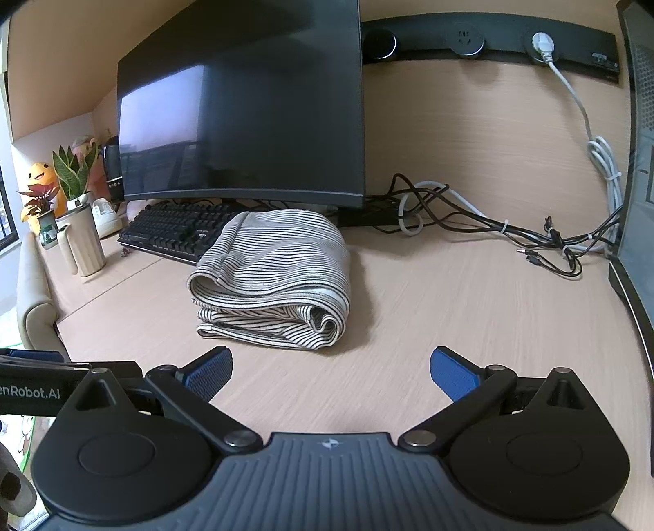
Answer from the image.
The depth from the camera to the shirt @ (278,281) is 27.4 cm.
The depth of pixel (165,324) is 32.2 cm.
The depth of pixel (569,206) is 36.9 cm.
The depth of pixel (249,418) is 20.8 cm.
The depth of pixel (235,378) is 24.7 cm.
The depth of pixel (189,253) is 45.7 cm.
